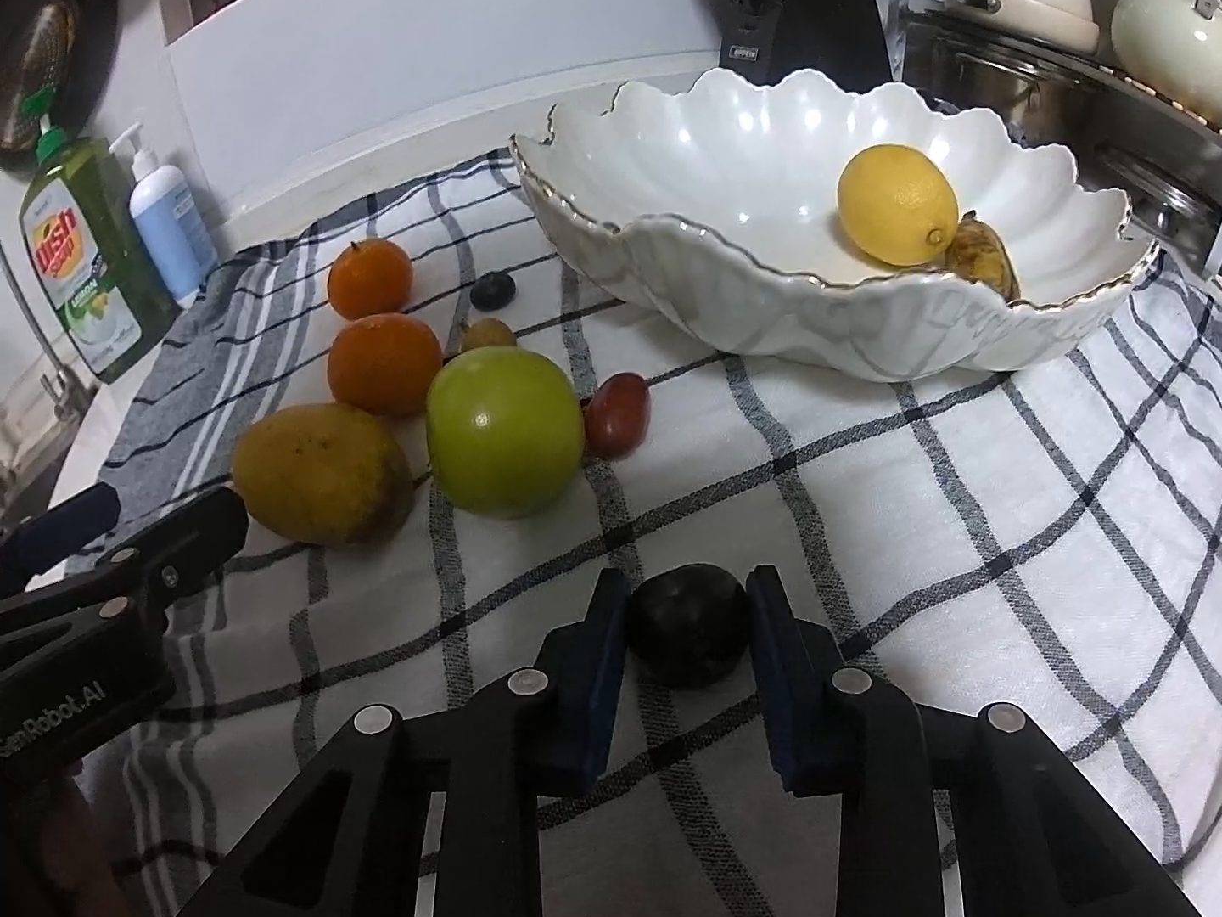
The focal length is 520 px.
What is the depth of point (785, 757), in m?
0.07
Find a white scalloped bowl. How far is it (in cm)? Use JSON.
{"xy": [765, 303], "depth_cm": 12.7}
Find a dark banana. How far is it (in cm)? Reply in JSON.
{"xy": [985, 258], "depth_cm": 17.4}
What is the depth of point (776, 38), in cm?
32.9
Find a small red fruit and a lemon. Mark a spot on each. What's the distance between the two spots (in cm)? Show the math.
Small red fruit: pixel (618, 413), depth ~ 15.9 cm
Lemon: pixel (896, 216), depth ~ 18.7 cm
Gap across the image ~ 13.6 cm
Depth gap = 18.7 - 15.9 = 2.8 cm
Straight-line distance = sqrt(gap across the image**2 + depth gap**2) = sqrt(13.6**2 + 2.8**2) = 13.9 cm
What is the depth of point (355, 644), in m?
0.12
